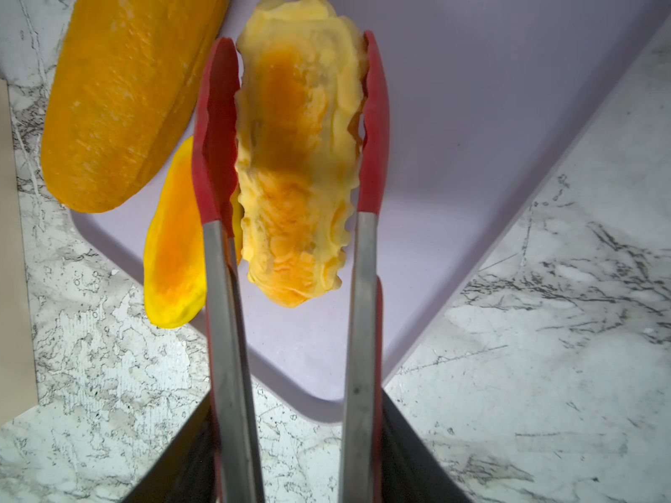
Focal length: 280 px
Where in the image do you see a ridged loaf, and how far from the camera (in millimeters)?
<299, 174>, 112 mm
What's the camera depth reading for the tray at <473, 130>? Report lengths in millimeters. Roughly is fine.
172
